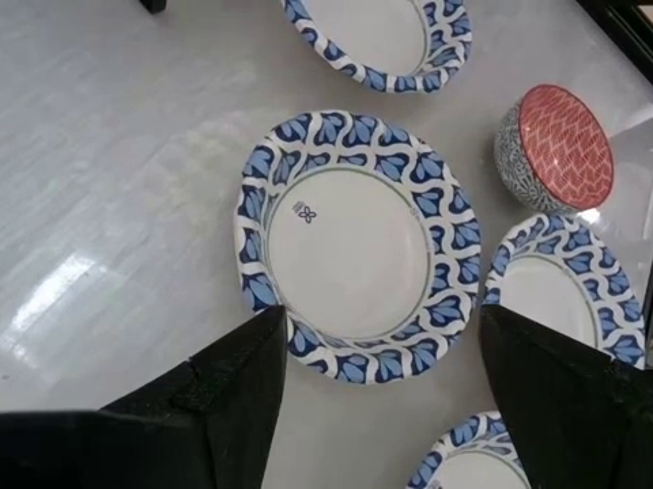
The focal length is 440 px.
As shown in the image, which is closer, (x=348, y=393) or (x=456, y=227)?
(x=348, y=393)

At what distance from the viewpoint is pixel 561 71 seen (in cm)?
51.2

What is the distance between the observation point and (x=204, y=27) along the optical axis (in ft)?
1.086

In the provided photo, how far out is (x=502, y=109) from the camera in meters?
0.449

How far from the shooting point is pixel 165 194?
0.947 ft

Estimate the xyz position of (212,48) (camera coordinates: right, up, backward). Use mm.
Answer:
(-84, 145, -329)

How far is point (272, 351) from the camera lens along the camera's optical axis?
0.089 m

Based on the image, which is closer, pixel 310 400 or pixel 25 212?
pixel 25 212

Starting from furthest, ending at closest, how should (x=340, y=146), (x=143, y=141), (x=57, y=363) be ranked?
(x=340, y=146) → (x=143, y=141) → (x=57, y=363)

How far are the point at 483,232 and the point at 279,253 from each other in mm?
196

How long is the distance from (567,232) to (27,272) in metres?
0.406

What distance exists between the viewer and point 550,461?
0.245ft

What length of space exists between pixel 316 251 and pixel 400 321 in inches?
3.19

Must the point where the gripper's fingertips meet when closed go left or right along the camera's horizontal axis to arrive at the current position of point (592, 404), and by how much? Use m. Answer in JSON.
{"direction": "right", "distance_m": 0.025}

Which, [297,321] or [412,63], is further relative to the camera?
[412,63]

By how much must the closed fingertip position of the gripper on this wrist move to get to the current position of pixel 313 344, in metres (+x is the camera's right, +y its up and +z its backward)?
(-0.022, -0.040, -0.155)

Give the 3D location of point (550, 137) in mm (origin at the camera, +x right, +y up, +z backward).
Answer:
(197, 94, -379)

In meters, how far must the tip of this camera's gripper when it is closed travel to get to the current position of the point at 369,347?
0.196

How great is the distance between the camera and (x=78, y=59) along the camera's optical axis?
0.288 m

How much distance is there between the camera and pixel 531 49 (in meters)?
0.498

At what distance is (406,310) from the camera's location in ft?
1.083

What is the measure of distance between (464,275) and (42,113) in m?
0.297

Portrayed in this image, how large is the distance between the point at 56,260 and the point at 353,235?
19.1 cm

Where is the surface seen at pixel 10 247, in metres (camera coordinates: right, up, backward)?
(-0.174, -0.002, -0.247)

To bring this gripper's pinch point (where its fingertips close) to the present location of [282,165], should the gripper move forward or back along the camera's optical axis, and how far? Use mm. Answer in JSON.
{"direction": "forward", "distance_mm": 180}

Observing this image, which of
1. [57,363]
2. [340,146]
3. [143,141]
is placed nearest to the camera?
[57,363]

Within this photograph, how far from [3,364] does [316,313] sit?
178 millimetres
